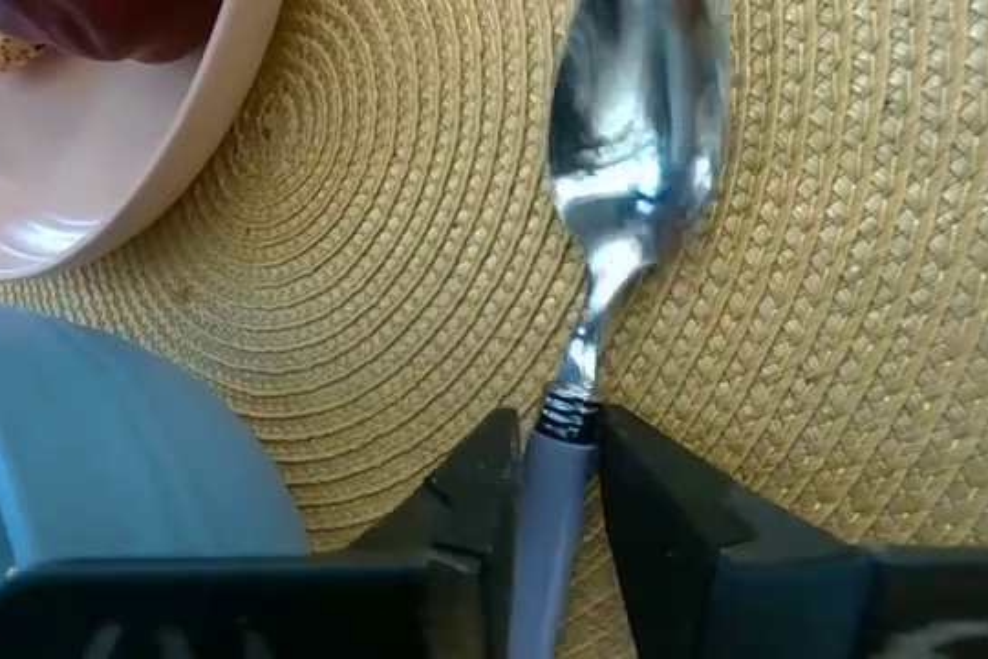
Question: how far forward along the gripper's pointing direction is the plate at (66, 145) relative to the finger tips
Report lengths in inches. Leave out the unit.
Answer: 3.9

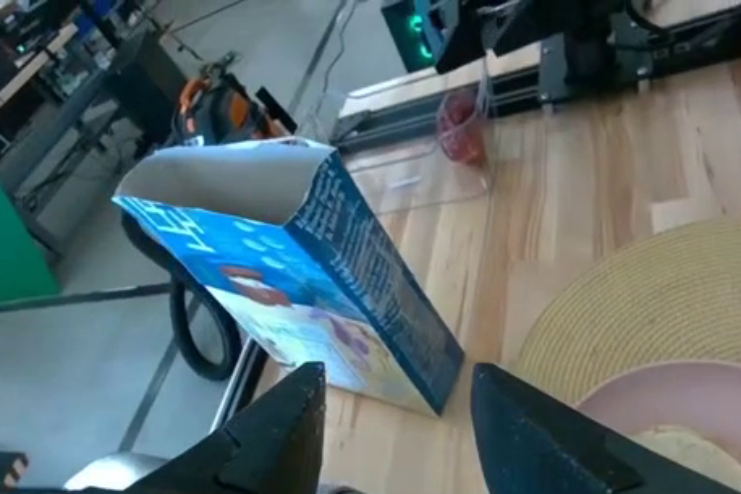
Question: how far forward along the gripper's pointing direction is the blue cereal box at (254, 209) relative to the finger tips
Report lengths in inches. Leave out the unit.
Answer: 9.0

